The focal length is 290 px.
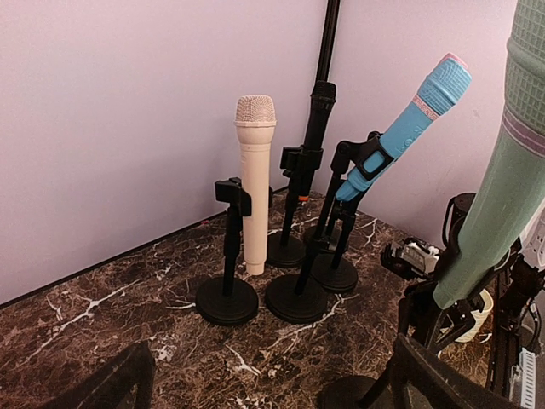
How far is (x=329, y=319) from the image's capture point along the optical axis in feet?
1.576

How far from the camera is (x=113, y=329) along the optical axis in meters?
0.392

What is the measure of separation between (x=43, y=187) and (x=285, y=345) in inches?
18.79

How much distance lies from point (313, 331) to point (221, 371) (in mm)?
168

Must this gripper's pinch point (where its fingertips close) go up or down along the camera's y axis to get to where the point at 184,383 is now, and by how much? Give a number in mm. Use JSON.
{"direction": "down", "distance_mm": 187}

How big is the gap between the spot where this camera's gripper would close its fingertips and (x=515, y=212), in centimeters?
20.0

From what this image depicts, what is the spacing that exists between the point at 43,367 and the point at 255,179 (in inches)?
16.21

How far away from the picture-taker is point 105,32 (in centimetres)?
37.2

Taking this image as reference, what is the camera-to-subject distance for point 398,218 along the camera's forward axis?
878 millimetres

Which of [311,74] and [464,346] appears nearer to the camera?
[464,346]

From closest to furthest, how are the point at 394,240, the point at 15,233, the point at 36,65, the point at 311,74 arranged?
1. the point at 36,65
2. the point at 15,233
3. the point at 394,240
4. the point at 311,74

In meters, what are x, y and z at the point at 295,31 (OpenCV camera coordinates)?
(0.087, -0.493, 0.728)

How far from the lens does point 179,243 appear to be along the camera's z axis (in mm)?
621

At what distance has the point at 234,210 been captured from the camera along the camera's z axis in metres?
0.384

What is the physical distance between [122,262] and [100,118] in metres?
0.282

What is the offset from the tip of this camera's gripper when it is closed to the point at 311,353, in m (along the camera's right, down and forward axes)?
(0.069, 0.174, 0.320)

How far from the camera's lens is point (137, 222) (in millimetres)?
587

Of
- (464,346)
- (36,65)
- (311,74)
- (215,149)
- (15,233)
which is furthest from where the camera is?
(311,74)

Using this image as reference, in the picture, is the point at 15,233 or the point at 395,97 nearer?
the point at 15,233

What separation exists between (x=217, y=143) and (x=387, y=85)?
0.541m

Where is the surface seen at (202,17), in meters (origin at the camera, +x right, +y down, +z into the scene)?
(-0.128, -0.380, 0.498)

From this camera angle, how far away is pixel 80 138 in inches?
16.57

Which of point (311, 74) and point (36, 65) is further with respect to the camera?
point (311, 74)

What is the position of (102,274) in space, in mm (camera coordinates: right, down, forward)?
(-312, 132, 491)

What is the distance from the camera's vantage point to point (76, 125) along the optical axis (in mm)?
406

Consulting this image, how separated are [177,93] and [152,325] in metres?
0.435

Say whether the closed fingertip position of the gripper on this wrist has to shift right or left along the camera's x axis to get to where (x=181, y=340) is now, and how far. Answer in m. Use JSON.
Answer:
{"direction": "left", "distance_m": 0.130}
